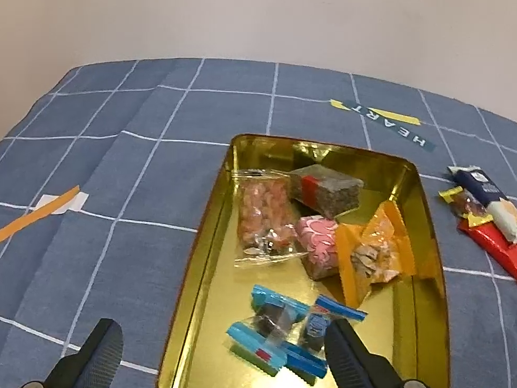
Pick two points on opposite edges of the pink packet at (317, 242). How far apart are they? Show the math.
Real span ≈ 5.3 cm
Endpoints: (317, 215), (317, 280)
Apparent span = 280 − 215 = 65 px
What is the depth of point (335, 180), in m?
0.257
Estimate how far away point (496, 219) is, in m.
0.251
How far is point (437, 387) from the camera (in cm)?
15.7
